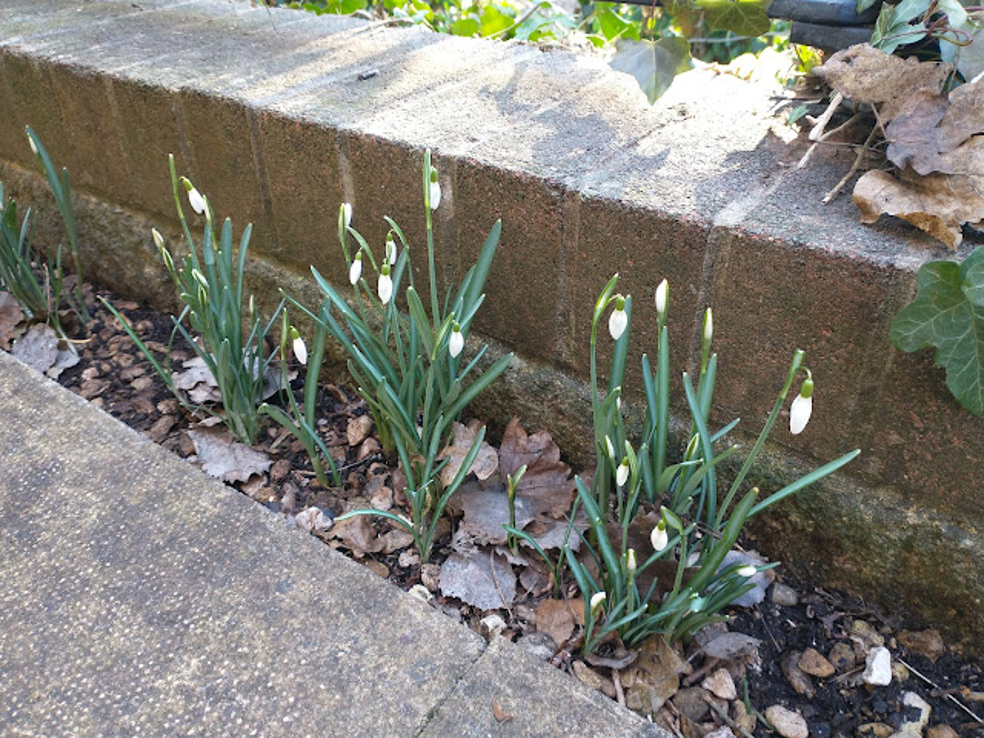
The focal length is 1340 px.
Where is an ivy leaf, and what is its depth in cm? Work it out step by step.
Location: (652, 63)
Edge pixels: (611, 66), (689, 60)
Apparent span = √((689 − 611)² + (66 − 60)²) = 78 px
True span ≈ 4.7 cm
Depth = focal length × true span / apparent span = 1340 × 4.7 / 78 = 80.7 cm
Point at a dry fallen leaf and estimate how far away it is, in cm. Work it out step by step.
Location: (880, 77)
Edge pixels: (814, 71), (943, 83)
Apparent span = √((943 − 814)² + (83 − 71)²) = 130 px
True span ≈ 7.0 cm
Depth = focal length × true span / apparent span = 1340 × 7.0 / 130 = 72.2 cm
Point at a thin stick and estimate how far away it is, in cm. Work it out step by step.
Location: (852, 168)
Edge pixels: (826, 203), (877, 126)
Apparent span = √((877 − 826)² + (203 − 126)²) = 92 px
True span ≈ 5.1 cm
Depth = focal length × true span / apparent span = 1340 × 5.1 / 92 = 74.3 cm
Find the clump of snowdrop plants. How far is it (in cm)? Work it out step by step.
Location: (409, 354)
Edge pixels: (425, 154), (428, 557)
Apparent span = √((428 − 425)² + (557 − 154)²) = 403 px
True span ≈ 23.9 cm
Depth = focal length × true span / apparent span = 1340 × 23.9 / 403 = 79.5 cm
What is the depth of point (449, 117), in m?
0.84
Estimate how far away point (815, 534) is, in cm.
77.6
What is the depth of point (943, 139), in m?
0.70
